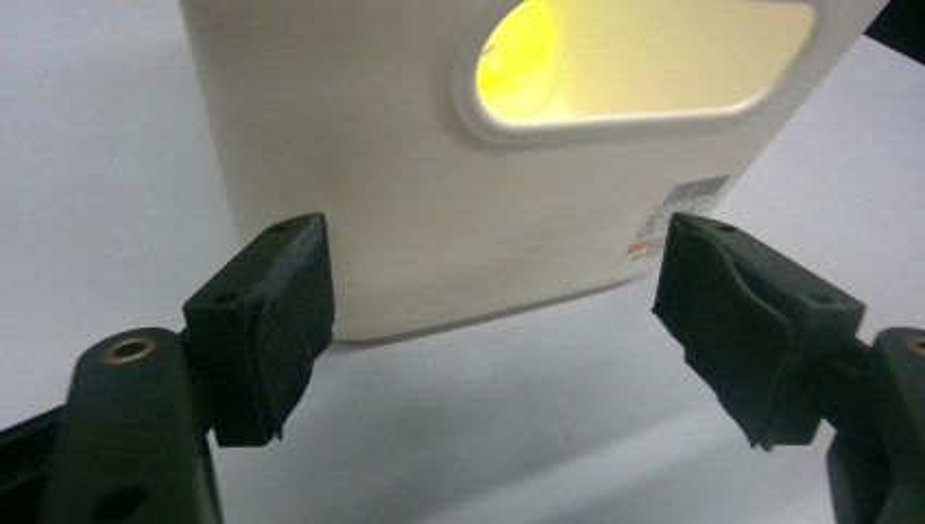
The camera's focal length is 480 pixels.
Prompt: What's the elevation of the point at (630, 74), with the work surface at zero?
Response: About 5.4 centimetres.

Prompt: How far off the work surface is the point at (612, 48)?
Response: About 5.5 centimetres.

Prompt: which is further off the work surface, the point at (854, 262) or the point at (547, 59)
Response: The point at (547, 59).

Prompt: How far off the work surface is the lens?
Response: About 13.6 centimetres.

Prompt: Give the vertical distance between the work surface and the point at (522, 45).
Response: About 3.5 centimetres.

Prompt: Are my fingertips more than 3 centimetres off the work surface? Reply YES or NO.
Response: YES.

